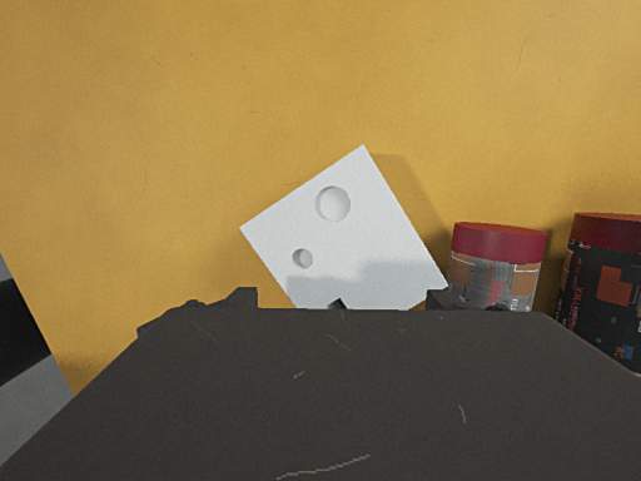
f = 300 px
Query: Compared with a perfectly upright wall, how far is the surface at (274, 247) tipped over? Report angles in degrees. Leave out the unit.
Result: 90
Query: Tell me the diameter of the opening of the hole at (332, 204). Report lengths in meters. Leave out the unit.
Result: 0.02
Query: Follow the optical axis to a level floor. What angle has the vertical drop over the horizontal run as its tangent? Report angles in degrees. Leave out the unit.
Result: 79
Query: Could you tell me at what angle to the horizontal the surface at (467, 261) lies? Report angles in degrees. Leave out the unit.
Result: 61
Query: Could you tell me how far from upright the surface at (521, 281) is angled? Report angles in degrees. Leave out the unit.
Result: 80
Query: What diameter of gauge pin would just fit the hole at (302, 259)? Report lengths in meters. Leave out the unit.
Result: 0.01
